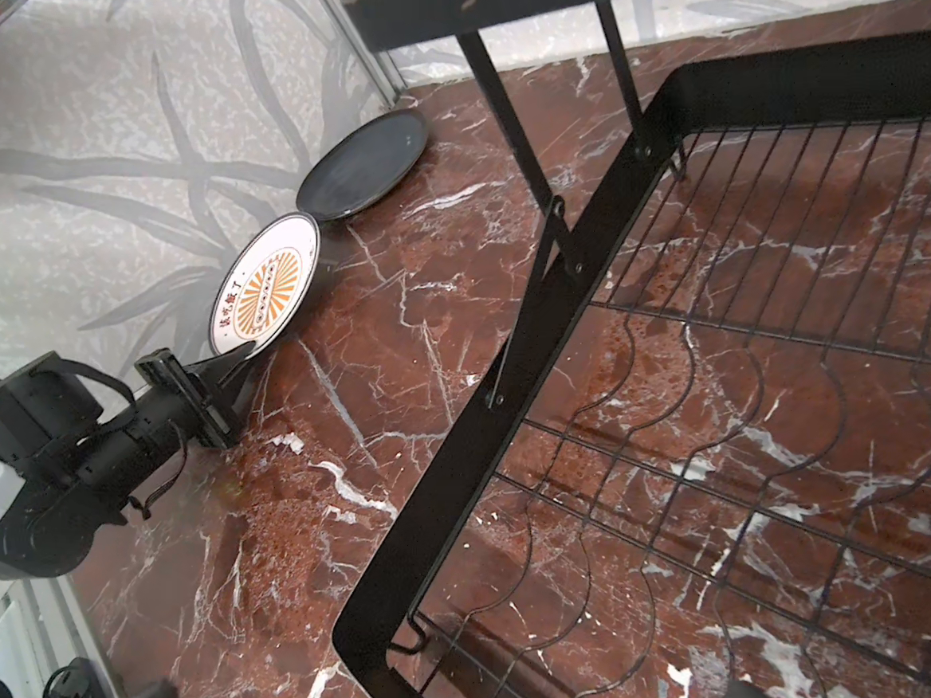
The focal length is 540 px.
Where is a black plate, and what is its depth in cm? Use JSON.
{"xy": [375, 157], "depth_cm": 67.6}
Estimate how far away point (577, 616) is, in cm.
29.5
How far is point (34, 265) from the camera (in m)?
0.58
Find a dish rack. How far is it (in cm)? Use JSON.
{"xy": [831, 456], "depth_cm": 26.9}
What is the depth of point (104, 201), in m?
0.61
